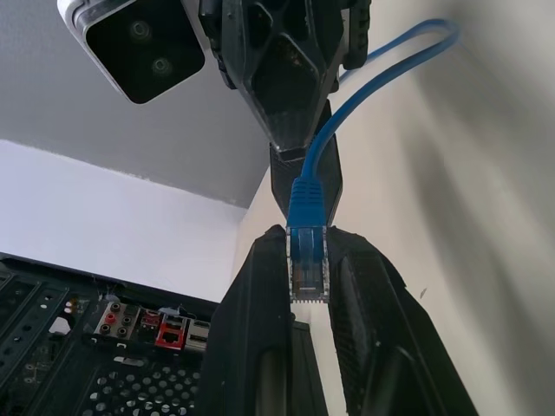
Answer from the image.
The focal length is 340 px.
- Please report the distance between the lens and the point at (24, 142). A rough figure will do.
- 88 cm
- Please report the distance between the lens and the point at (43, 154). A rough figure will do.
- 89 cm
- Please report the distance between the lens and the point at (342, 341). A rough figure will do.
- 8 cm
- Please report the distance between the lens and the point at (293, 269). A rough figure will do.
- 9 cm
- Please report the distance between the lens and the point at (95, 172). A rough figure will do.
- 91 cm
